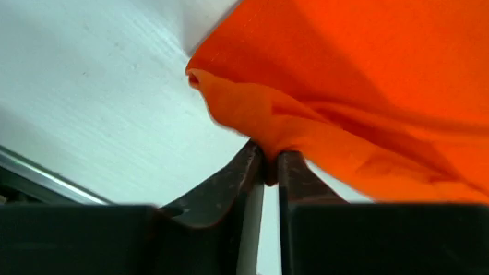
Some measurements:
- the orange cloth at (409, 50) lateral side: right
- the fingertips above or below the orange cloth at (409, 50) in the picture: below
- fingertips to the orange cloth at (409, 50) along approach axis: 4.0 in
